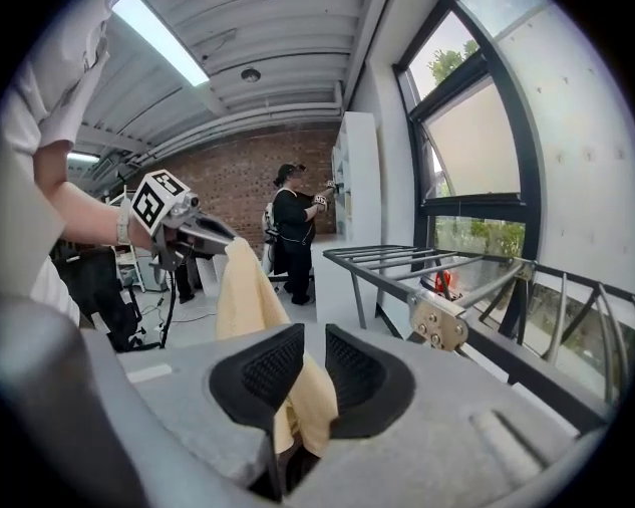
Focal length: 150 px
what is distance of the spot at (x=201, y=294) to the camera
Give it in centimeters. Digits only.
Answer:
208
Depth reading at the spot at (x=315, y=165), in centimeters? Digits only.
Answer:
220
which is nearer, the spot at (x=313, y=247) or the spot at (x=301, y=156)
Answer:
spot at (x=313, y=247)
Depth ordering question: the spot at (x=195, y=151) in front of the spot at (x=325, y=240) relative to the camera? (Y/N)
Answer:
N
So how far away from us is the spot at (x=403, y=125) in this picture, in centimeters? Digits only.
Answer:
104
